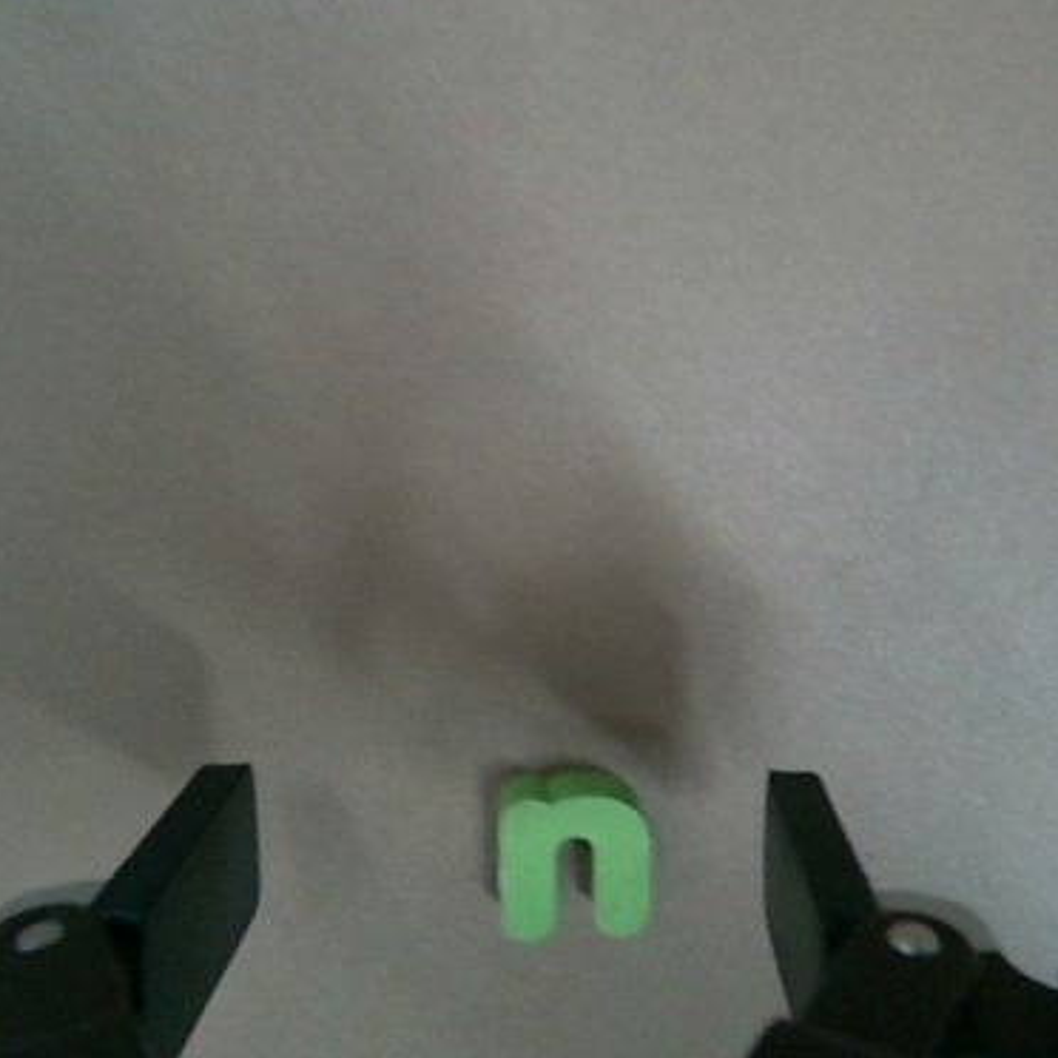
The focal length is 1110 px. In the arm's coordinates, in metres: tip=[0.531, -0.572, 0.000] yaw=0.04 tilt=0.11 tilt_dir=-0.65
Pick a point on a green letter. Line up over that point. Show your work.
Green letter: pixel (584, 806)
Where the gripper would land: (508, 848)
Gap right in the picture ≈ 0.012 m
Gap up in the picture ≈ 0.006 m
Picture right, in the arm's axes = (cos(yaw), sin(yaw)) = (cos(0.04), sin(0.04)) = (0.999, 0.040)
Picture up, in the arm's axes = (-sin(yaw), cos(yaw)) = (-0.040, 0.999)
Move = gap right × picture right + gap up × picture up = 0.012 × (0.999, 0.040) + 0.006 × (-0.040, 0.999) = (0.012, 0.006) m
Target = tip + move = (0.531, -0.572) + (0.012, 0.006) = (0.543, -0.566) m
Length of the move = √(0.012² + 0.006²) = 0.013 m
Lined up before moving (within 0.02 m)? 0.013 < 0.02, so yes
